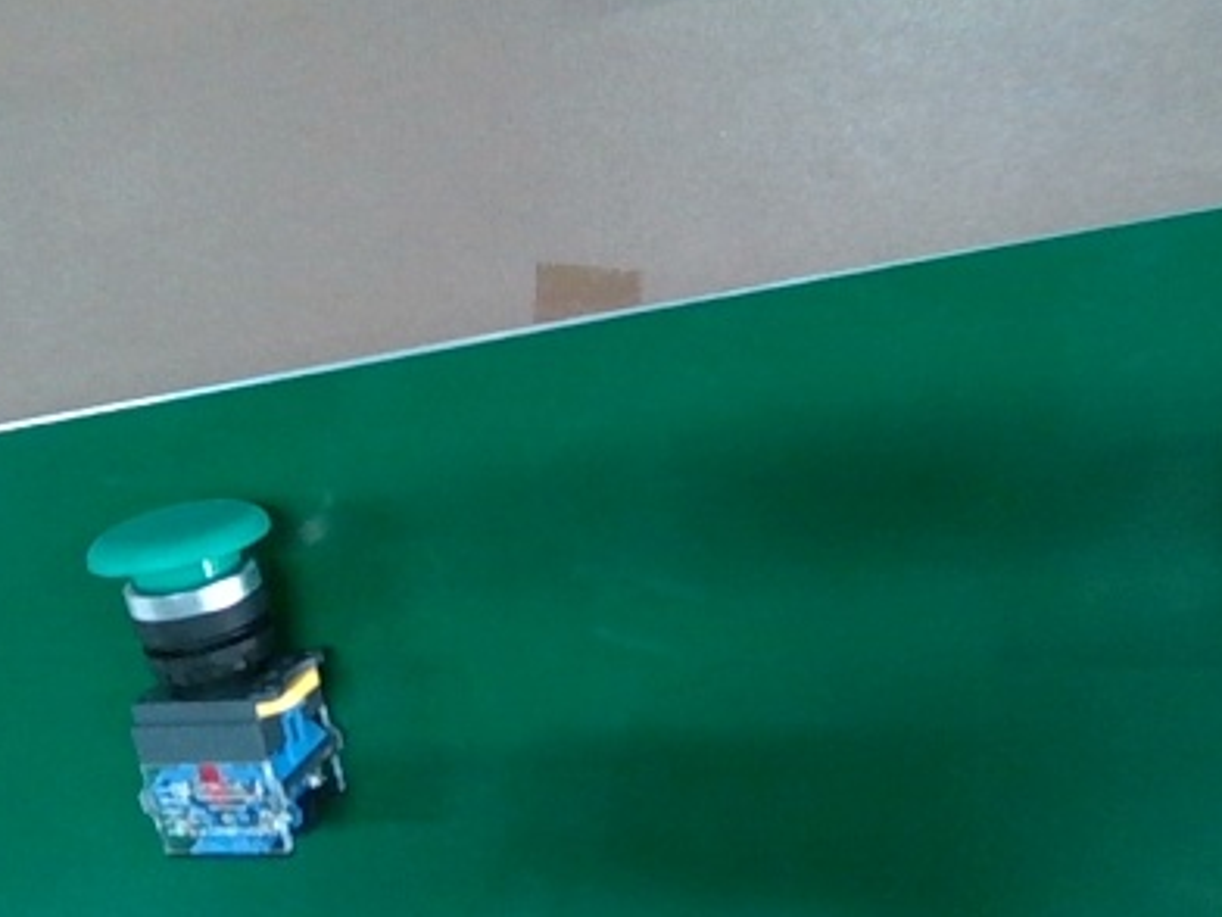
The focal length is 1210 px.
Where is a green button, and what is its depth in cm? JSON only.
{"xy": [179, 547], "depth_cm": 26.1}
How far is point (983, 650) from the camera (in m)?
0.25
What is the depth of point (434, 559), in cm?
27.1
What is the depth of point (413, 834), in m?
0.29
